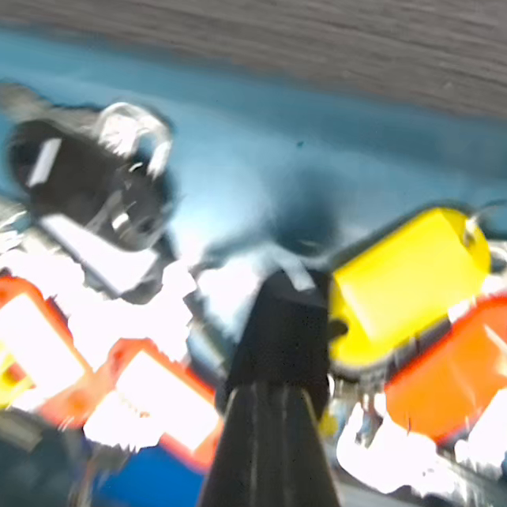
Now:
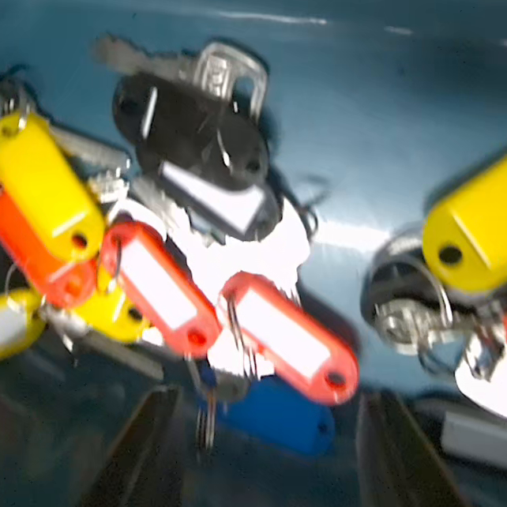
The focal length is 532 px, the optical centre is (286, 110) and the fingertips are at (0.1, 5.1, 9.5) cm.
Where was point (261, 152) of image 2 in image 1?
[156, 215]
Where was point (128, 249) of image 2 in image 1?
[7, 307]
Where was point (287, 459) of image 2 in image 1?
out of view
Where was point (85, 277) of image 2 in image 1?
out of view
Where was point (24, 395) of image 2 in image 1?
out of view
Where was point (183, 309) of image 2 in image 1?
[62, 375]
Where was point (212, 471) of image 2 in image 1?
out of view
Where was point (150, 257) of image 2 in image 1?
[32, 316]
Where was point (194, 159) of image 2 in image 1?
[89, 216]
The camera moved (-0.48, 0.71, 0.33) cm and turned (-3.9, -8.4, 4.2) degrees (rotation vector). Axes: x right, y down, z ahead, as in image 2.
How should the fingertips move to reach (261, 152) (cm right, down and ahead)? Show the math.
In image 1: (156, 215)
Lens distortion: small, but non-square pixels can throw off triangulation
Estimated depth ~ 14.2 cm
Right of the camera = (x - centre x) * depth / focal length = (261 - 286) * 14.2 / 532 = -0.7 cm
Down from the camera = (y - centre y) * depth / focal length = (152 - 110) * 14.2 / 532 = 1.1 cm
From the fingertips = (right, down, depth) - fingertips = (-0.7, 1.1, 14.2) - (0.1, 5.1, 9.5) = (-0.8, -4.0, 4.7) cm
Between the fingers? no
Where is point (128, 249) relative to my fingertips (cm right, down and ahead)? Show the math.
In image 1: (7, 307)
Lens distortion: small, but non-square pixels can throw off triangulation
Estimated depth ~ 16.0 cm
Right of the camera ~ -4.7 cm
Down from the camera ~ 3.9 cm
From the fingertips = (right, down, depth) - fingertips = (-4.7, 3.9, 16.0) - (0.1, 5.1, 9.5) = (-4.8, -1.2, 6.5) cm
Between the fingers? no
